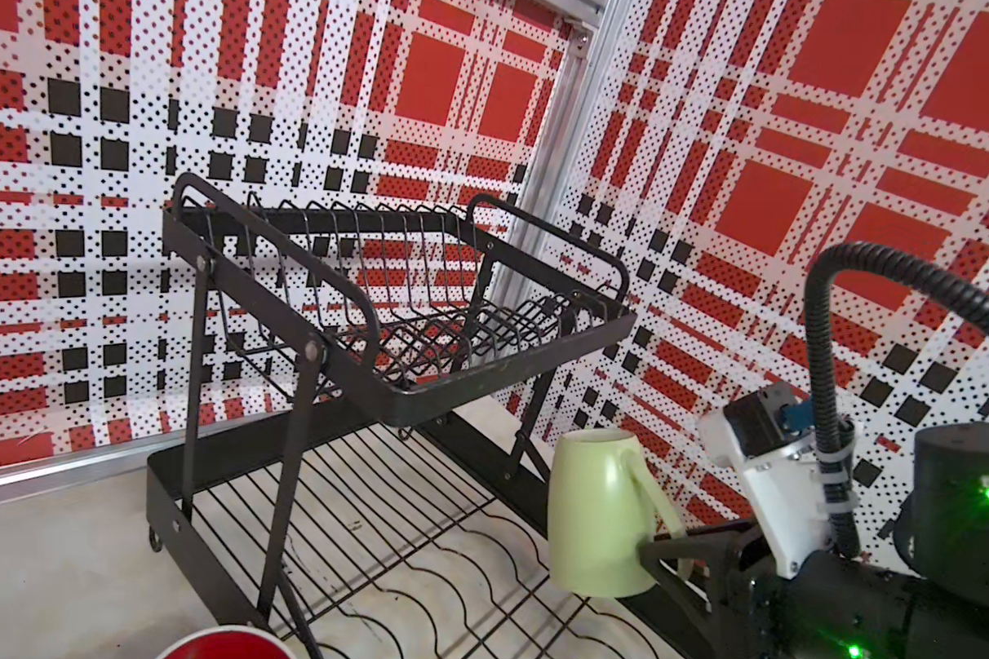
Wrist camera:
Any idea how wide the pale-green mug at x=610, y=501 is?
A: 1.7 inches
B: 3.5 inches

B: 3.5 inches

Looking at this photo, what's the depth of the pale-green mug at x=610, y=501?
A: 30.8 inches
B: 15.4 inches

B: 15.4 inches

